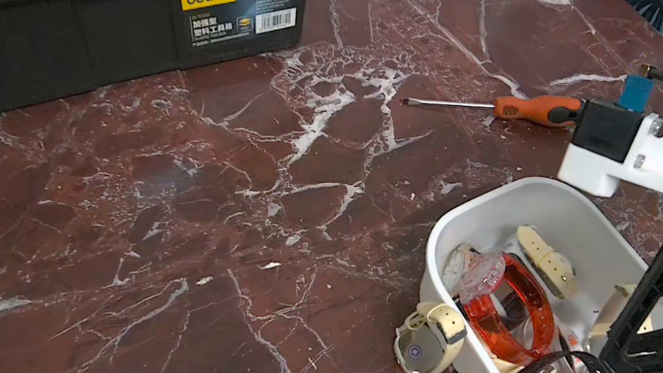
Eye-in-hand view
i wonder if the cream-strapped watch located at [428, 335] is wider than 2 centimeters

yes

Estimate how far the desk located at [134, 232] lies from the cream-strapped watch located at [428, 335] in the physical scene. Measure in cm. Leave out the unit.

23.2

